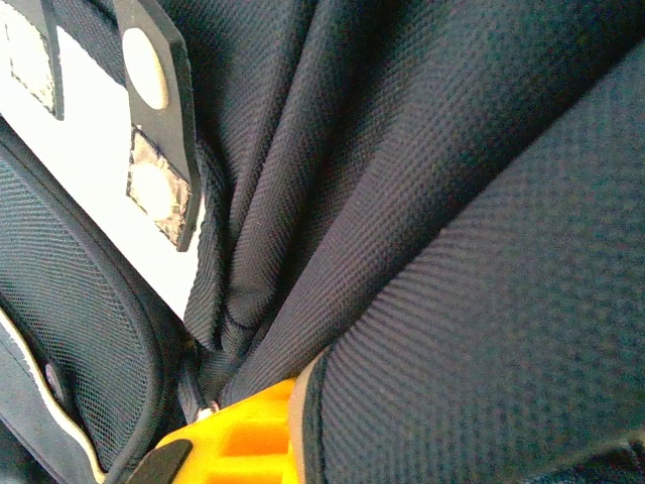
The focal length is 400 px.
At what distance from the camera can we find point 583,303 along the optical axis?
0.046 metres

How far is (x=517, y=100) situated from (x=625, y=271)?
27 millimetres

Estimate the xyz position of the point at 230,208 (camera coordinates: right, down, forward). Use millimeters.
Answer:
(-23, -9, 98)

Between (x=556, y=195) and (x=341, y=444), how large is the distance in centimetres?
4.7

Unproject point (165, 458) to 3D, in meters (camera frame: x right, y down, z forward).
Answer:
(-0.024, 0.032, 0.059)

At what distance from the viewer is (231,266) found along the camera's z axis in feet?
0.335

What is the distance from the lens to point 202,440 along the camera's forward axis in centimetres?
6.4

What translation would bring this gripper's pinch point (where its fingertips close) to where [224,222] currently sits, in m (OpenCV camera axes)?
(-0.025, -0.041, 0.005)

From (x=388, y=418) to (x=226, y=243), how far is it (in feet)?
0.198

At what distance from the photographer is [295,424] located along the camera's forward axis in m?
0.067

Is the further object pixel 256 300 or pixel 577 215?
pixel 256 300

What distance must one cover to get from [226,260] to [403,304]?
0.055m

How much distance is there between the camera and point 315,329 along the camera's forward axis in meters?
0.083

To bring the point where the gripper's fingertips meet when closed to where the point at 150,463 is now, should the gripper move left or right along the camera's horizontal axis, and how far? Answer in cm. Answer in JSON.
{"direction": "left", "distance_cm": 2.6}

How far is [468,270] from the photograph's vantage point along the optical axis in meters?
0.056

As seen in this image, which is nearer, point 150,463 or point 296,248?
point 150,463

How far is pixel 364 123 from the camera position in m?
0.079

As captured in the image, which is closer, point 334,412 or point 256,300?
point 334,412

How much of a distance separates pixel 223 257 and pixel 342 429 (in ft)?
0.182

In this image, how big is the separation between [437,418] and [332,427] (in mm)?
20

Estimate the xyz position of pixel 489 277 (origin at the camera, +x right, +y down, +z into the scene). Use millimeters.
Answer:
(23, 4, 54)

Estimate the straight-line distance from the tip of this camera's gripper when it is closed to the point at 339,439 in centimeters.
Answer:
3.1

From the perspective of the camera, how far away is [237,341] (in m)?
0.113

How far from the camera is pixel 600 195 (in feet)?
0.155
